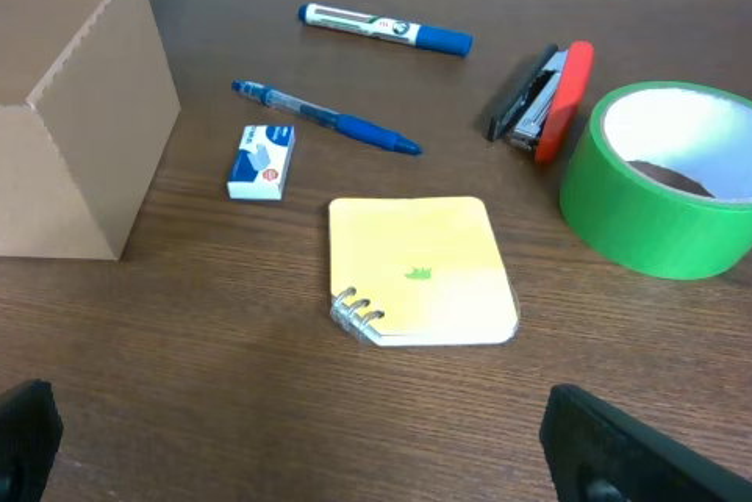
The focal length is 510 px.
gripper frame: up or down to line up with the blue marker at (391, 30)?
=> up
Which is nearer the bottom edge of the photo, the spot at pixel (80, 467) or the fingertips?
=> the spot at pixel (80, 467)
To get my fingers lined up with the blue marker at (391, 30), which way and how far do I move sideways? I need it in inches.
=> right by 2.6 inches
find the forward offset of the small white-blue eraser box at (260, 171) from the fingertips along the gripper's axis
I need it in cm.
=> 20.3 centimetres
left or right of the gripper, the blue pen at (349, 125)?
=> right
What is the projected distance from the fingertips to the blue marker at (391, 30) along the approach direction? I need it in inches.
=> 13.3 inches
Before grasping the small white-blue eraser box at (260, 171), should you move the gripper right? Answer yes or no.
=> no
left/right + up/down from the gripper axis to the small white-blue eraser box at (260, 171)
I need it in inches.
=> left by 1.0 inches, down by 1.0 inches
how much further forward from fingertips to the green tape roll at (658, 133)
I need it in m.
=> 0.200 metres
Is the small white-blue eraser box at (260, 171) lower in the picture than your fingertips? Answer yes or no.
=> no
